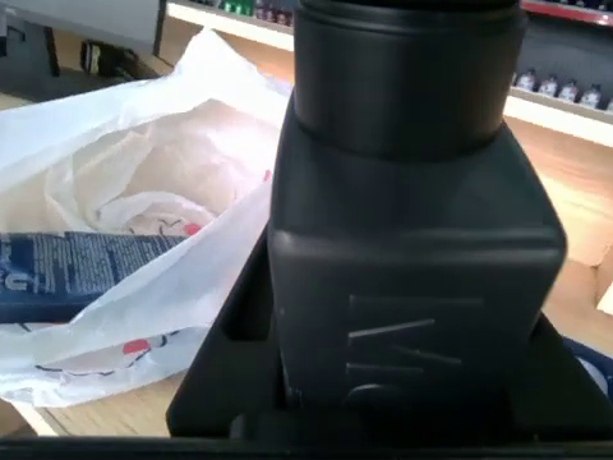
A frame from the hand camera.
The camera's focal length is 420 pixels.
What's the depth of the point at [206, 261] in this frame in m? Leave out the unit.
=> 0.219
What's the depth of the point at [54, 283] in this frame in m? Leave out the unit.
=> 0.252
What's the depth of the point at [153, 283] in this frame in m? Leave out the unit.
=> 0.208
What's the depth of the bag located at [82, 192] in this frame in m? Leave out the unit.
=> 0.379
What's the depth of the point at [88, 180] in this frame in m? Leave out the unit.
=> 0.382
What's the depth of the point at [249, 212] in this frame in m? Leave out the unit.
=> 0.235
What is the depth value of the point at [193, 308] in m? Leave out the unit.
=> 0.220
What is the depth value of the point at [104, 122] in m? Leave out the unit.
=> 0.374
